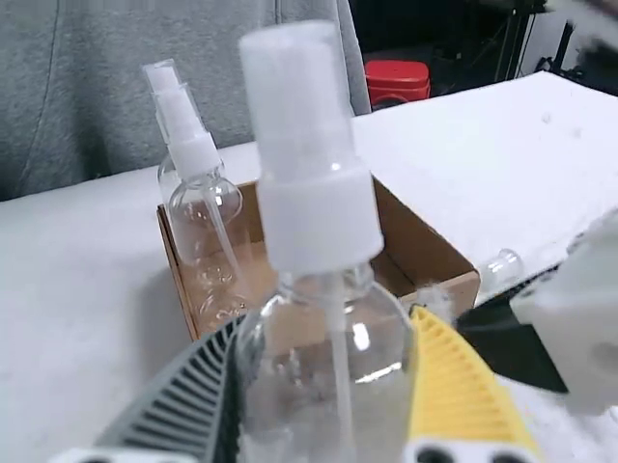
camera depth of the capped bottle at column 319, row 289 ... 3.6 in
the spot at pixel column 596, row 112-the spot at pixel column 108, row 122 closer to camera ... the spot at pixel column 108, row 122
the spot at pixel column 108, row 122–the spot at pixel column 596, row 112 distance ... 21.6 in
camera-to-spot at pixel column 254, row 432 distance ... 3.8 in
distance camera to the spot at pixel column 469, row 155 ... 17.8 in
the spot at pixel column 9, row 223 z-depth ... 15.7 in
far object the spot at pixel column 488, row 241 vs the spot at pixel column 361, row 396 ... the spot at pixel column 488, row 241
